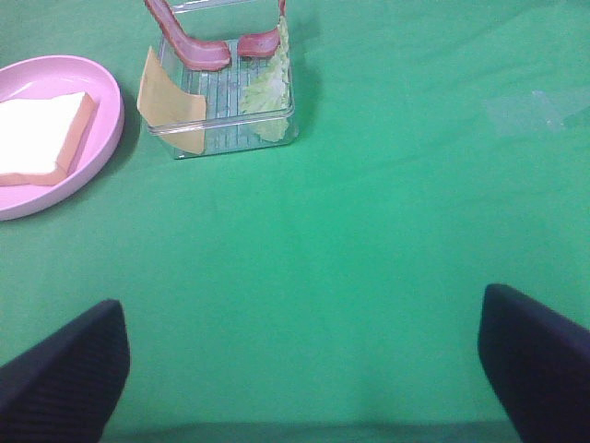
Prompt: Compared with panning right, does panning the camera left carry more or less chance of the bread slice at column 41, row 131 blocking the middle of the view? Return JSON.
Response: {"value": "more"}

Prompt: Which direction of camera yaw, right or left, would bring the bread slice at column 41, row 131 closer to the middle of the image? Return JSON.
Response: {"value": "left"}

